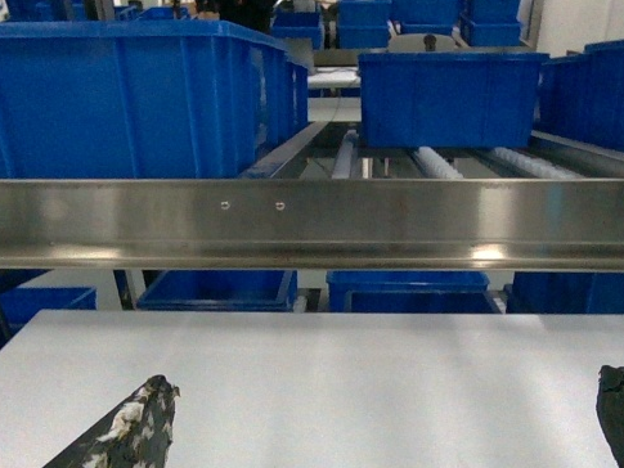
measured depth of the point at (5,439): 47.2 cm
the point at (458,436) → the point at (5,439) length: 40.8 cm
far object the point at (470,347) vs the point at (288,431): The point at (470,347)
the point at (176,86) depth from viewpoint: 52.2 cm
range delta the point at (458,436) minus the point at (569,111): -52.9 cm
